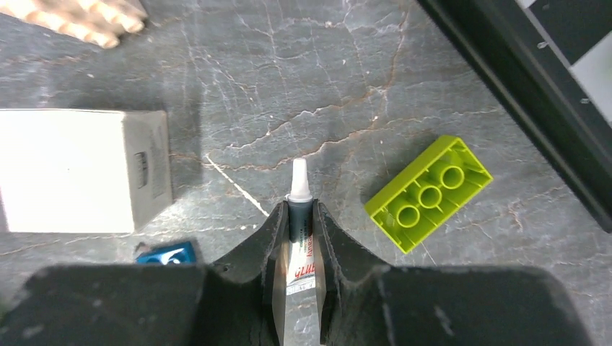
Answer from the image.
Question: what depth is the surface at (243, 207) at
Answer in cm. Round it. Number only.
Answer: 19

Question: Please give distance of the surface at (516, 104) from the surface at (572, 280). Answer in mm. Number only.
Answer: 130

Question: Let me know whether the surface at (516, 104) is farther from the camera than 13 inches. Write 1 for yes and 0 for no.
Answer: 0

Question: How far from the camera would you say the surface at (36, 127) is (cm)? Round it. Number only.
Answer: 13

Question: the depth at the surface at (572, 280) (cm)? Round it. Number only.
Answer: 21

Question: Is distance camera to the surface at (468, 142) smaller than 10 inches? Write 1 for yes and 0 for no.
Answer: 1

